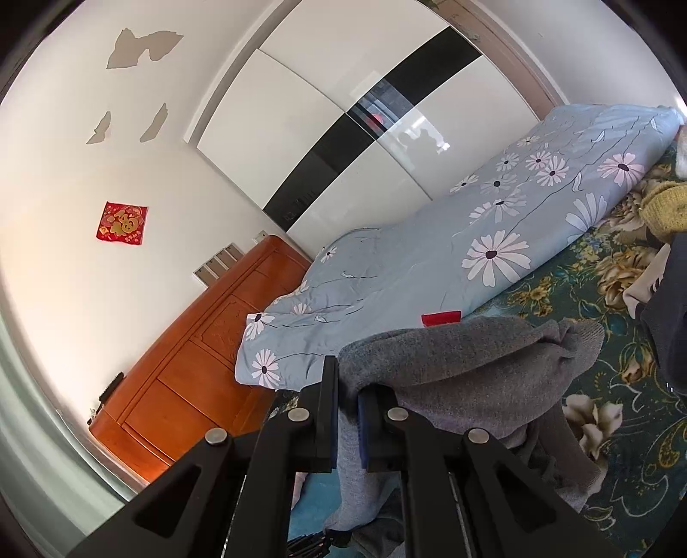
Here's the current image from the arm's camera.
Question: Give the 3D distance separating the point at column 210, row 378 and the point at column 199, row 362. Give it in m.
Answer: 0.092 m.

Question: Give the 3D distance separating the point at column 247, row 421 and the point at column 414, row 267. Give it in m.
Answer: 1.002 m.

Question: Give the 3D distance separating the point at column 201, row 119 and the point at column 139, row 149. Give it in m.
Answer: 0.638 m.

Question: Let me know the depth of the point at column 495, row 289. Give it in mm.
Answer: 549 mm.

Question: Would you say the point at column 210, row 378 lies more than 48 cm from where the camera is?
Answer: Yes.

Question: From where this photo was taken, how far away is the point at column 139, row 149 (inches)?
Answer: 56.7 in.

